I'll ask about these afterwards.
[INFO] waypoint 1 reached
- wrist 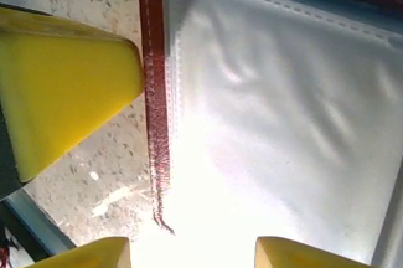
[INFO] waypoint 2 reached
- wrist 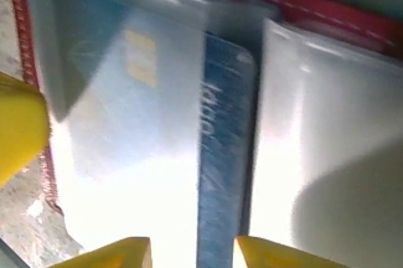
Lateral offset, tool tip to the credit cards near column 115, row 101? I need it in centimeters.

Left by 2 centimeters

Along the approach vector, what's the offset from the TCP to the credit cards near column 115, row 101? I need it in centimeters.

Approx. 4 centimeters

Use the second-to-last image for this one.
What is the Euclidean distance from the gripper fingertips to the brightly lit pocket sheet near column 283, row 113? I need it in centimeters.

Approx. 3 centimeters

